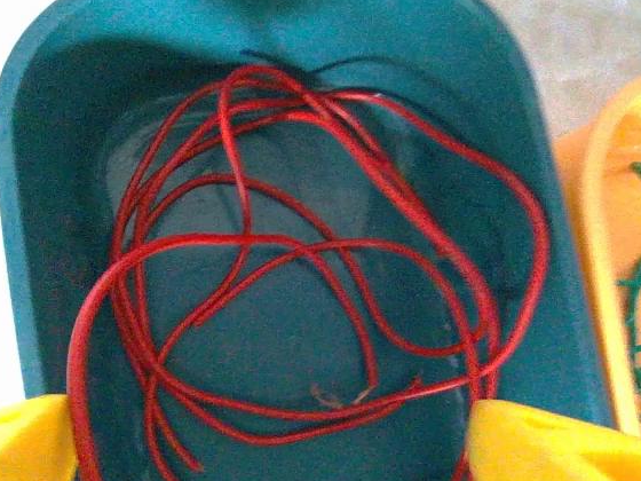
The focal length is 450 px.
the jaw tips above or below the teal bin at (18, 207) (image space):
Below.
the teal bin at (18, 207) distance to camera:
116 mm.
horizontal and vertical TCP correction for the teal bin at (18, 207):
Left 66 mm, then up 33 mm.
